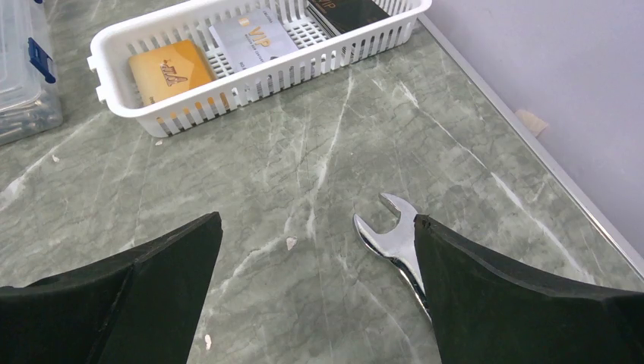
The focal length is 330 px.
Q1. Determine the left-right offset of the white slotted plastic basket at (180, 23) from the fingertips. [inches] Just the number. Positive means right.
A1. -4.8

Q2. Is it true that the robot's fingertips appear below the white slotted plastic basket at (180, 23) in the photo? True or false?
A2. true

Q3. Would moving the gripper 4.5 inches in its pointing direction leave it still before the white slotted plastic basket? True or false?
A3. true

